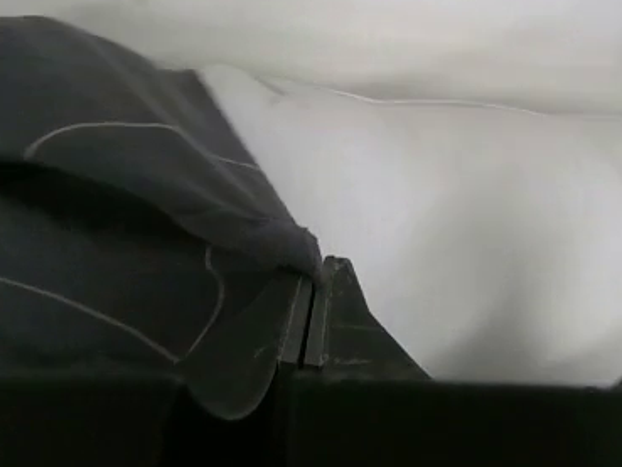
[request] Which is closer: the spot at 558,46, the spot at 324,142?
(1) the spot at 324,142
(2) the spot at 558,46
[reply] 1
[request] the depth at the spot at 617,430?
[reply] 0.032 m
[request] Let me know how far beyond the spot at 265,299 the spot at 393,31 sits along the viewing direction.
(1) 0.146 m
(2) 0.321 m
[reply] 2
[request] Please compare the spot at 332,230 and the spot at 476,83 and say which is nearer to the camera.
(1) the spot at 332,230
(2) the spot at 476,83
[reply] 1
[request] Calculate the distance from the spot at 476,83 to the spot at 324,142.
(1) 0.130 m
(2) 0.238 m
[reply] 2
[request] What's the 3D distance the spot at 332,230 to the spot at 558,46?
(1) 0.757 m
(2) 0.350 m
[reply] 2
